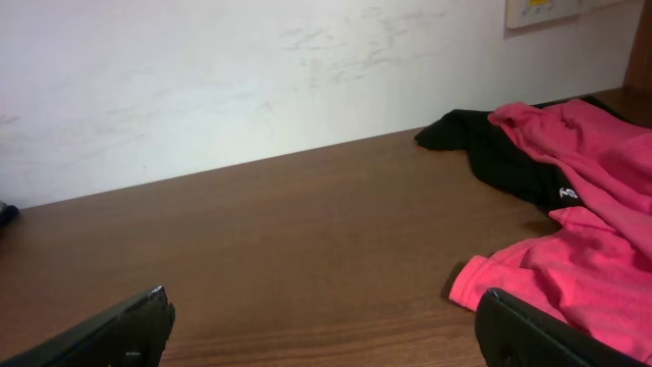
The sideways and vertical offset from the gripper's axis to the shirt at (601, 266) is 0.223 m to the right and 0.099 m down.
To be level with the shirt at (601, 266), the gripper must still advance 0.141 m.
